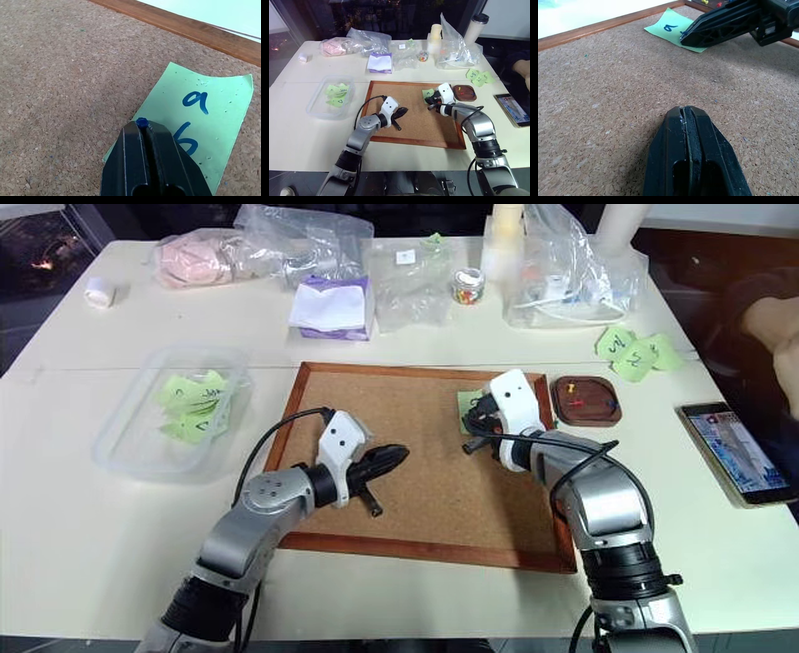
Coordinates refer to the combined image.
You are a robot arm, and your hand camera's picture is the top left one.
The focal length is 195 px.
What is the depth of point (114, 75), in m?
0.126
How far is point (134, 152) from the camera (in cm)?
7.1
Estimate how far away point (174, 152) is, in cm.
7.2
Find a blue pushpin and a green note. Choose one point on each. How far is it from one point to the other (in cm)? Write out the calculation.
Blue pushpin: pixel (141, 121), depth ~ 9.7 cm
Green note: pixel (201, 132), depth ~ 10.0 cm
Offset across the image ~ 3.2 cm
Depth offset = 10.0 - 9.7 = 0.3 cm
Total distance = sqrt(offset across the image**2 + depth offset**2) = sqrt(3.2**2 + 0.3**2) = 3.2 cm
